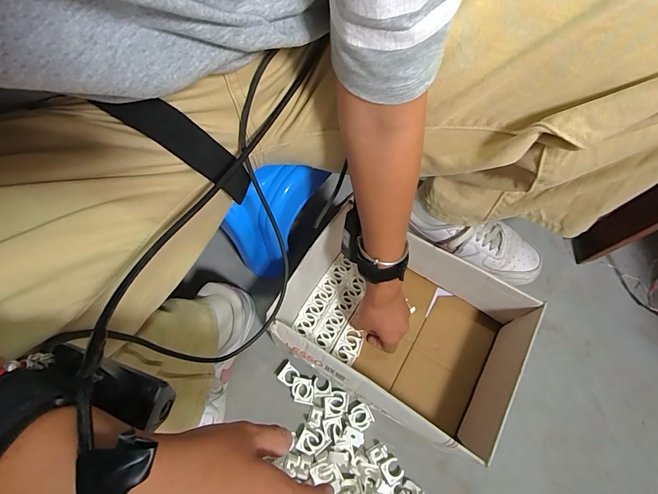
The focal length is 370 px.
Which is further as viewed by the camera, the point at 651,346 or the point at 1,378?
the point at 651,346

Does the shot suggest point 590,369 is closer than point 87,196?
No

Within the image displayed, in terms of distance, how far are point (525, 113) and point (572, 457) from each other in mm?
494

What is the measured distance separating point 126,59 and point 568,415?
66.8 centimetres

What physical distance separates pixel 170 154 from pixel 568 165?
1.118ft

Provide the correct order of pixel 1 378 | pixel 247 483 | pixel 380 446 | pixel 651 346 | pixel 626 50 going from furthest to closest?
pixel 651 346 → pixel 380 446 → pixel 626 50 → pixel 247 483 → pixel 1 378

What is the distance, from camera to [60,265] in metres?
0.24

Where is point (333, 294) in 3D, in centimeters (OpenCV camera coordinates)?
(0.7, 7.5, 57.5)

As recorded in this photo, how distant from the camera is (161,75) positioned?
223 millimetres

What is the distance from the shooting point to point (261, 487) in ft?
0.62

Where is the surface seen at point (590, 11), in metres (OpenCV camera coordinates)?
(0.169, -0.151, 0.236)

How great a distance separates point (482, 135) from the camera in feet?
1.05

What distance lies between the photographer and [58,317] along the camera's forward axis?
238mm

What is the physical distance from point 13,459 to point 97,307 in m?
0.15

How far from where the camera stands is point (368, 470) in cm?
49.4

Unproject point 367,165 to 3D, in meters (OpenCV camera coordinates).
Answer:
(0.033, -0.070, 0.312)

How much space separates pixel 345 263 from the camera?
593 millimetres

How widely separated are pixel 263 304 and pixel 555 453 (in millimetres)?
472

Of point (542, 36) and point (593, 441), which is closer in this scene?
point (542, 36)

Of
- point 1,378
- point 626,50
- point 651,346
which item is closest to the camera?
point 1,378

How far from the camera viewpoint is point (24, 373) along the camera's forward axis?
0.536ft

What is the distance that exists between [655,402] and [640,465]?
93mm

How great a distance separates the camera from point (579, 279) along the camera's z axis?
60.8 centimetres
